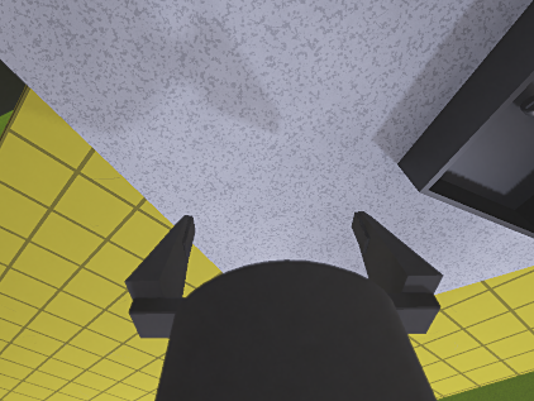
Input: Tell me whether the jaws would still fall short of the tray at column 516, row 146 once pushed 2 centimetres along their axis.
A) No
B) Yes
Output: B)
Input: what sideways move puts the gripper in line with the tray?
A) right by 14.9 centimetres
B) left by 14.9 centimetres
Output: A)
